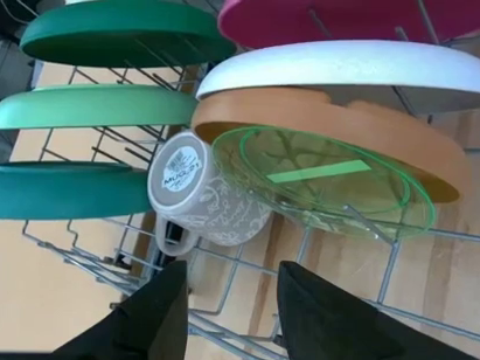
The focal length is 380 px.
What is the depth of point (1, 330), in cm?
83.4
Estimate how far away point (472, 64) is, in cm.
19.5
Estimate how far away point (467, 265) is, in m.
0.30
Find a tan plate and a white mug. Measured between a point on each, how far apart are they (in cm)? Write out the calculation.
Tan plate: pixel (364, 124), depth ≈ 19.3 cm
White mug: pixel (211, 208), depth ≈ 34.5 cm
Gap across the image ≈ 8.0 cm
Depth gap = 34.5 - 19.3 = 15.2 cm
Distance = √(gap across the image² + depth gap²) = √(8.0² + 15.2²) = 17.2 cm
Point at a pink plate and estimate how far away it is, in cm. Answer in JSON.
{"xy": [261, 23], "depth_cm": 30.1}
